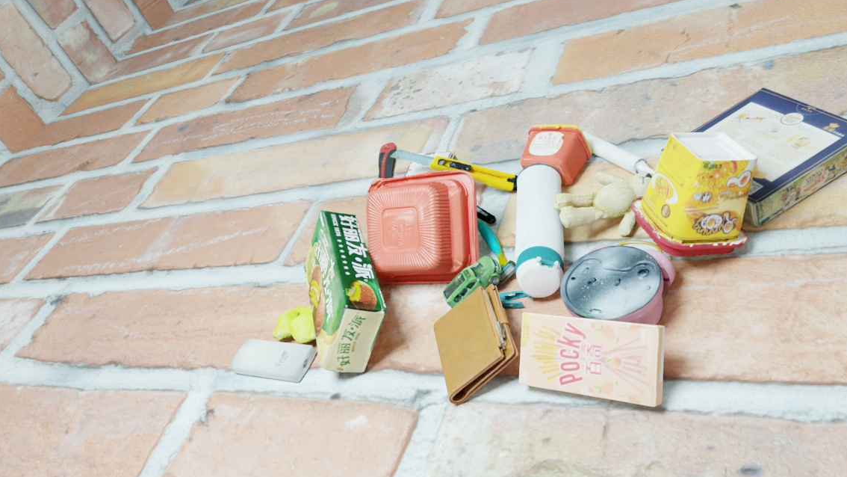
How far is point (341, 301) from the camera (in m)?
0.954
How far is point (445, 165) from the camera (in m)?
1.077
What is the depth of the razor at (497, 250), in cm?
99.2
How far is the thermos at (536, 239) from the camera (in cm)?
95.4
